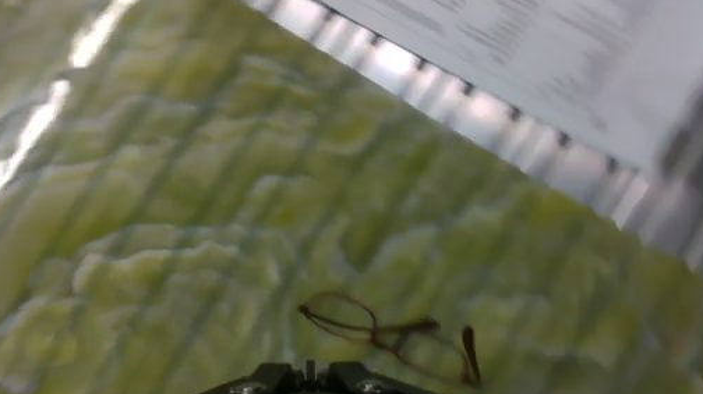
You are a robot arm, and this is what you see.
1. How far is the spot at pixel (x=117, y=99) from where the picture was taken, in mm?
roughly 459 millimeters
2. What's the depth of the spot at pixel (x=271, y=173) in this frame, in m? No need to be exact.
roughly 0.46 meters
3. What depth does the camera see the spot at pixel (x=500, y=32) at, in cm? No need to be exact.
roughly 47 centimeters
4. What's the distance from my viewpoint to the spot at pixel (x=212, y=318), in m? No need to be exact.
roughly 0.45 meters
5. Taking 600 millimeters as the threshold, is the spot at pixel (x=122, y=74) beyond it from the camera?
no
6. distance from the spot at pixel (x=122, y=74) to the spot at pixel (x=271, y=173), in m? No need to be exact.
roughly 0.13 meters
